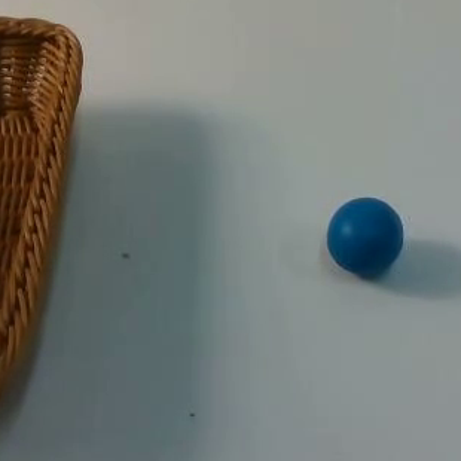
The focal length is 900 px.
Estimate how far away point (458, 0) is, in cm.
71.2
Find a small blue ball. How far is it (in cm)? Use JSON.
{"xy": [366, 234], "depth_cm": 49.5}
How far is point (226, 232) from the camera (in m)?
0.55
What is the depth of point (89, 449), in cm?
45.2
